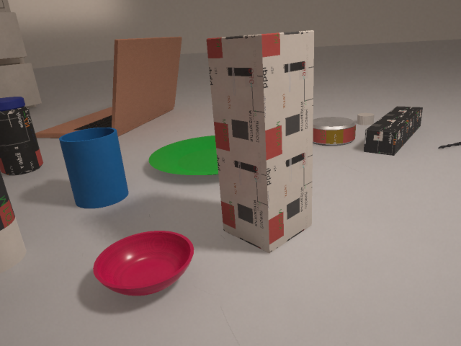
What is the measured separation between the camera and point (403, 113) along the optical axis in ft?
2.131

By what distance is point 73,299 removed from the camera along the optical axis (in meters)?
0.289

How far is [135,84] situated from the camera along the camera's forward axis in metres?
0.807

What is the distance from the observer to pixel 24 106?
588 mm

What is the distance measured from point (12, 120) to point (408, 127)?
66.0cm

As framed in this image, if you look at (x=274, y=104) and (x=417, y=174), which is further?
(x=417, y=174)

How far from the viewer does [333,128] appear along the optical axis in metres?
0.608

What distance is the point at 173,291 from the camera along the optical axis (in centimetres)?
28.9

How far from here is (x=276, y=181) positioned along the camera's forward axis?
31.2 centimetres

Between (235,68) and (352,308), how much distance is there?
0.677 feet

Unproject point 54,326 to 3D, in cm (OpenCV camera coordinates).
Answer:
(-13.2, 11.4, 26.2)

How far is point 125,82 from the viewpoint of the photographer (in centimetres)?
76.6

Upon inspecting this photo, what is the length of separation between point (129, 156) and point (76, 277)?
0.362 m

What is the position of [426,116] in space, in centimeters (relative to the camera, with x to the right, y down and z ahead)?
(43.0, -12.4, 77.1)

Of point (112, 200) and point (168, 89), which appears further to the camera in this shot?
point (168, 89)

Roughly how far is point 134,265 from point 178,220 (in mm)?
94

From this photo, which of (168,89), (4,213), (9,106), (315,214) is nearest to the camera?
(4,213)
